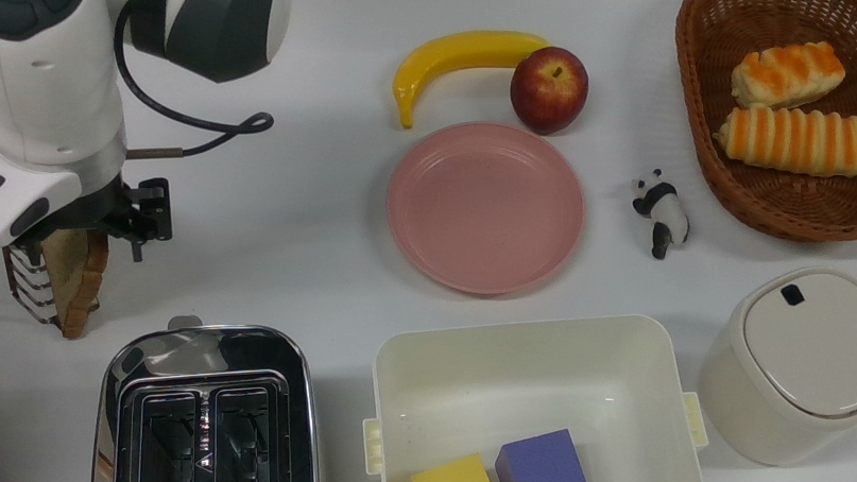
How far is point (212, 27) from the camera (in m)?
0.585
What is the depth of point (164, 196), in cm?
74.9
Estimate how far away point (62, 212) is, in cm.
68.1
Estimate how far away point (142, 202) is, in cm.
74.8
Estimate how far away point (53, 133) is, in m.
0.581
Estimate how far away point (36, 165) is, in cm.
60.8
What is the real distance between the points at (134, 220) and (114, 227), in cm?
4.2
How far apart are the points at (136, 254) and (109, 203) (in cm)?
12.1
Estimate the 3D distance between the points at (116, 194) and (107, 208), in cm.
1.2
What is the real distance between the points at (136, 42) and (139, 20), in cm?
2.5
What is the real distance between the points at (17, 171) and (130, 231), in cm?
16.2
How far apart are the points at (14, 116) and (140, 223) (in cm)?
23.5
